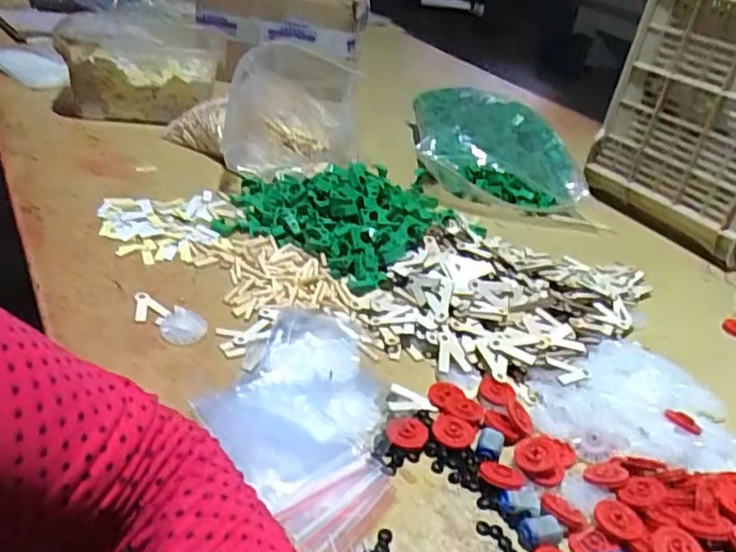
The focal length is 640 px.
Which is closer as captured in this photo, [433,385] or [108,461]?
[108,461]

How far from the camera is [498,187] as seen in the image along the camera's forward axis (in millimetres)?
927

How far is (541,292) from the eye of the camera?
2.189ft

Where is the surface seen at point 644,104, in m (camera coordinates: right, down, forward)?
(0.384, -0.238, 0.885)

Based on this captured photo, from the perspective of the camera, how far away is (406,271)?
66.5cm

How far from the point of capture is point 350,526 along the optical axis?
41.8cm

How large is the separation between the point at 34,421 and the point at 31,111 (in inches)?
32.60

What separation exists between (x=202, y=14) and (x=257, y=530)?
1092 millimetres

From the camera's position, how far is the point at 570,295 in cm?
68.0

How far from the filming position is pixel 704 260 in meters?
0.87

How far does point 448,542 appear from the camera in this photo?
0.43 metres

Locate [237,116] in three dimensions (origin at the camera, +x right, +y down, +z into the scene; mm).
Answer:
(-174, -212, 851)

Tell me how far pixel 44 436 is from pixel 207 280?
38.6 centimetres

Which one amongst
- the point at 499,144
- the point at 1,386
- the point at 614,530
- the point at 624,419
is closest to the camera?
the point at 1,386

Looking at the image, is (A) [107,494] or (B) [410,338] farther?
(B) [410,338]

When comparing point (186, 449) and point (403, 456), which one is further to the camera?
point (403, 456)

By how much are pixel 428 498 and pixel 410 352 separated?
0.541ft

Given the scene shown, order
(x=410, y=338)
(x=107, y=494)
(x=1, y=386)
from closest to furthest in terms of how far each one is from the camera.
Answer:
1. (x=1, y=386)
2. (x=107, y=494)
3. (x=410, y=338)

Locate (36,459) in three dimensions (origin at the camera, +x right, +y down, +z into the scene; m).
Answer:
(-0.133, 0.074, 0.255)

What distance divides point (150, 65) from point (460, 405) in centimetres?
71.9

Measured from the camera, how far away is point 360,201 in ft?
2.36

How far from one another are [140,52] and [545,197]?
643mm

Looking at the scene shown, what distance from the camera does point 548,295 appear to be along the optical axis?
2.171 feet
